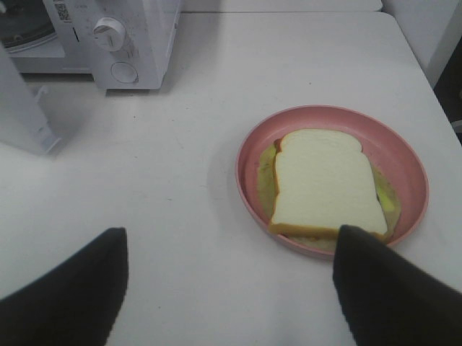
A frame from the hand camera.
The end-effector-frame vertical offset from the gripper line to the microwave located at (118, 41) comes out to 0.05 metres up.
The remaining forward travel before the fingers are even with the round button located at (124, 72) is 0.41 metres.
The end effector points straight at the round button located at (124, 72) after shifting 0.14 metres left and 0.01 metres up.
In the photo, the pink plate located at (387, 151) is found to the right of the gripper.
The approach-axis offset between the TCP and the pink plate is 0.31 metres.
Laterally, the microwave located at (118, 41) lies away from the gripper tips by 0.13 metres left.
